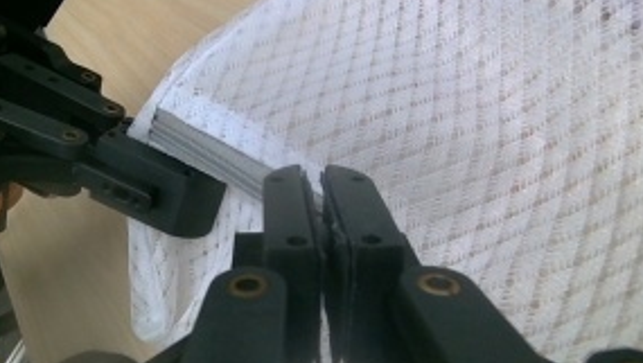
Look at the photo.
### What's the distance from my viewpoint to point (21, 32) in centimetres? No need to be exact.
15 cm.

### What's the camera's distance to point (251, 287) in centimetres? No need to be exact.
7 cm.

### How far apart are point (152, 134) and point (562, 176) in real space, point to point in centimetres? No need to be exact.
11 cm.

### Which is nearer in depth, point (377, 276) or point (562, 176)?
Point (377, 276).

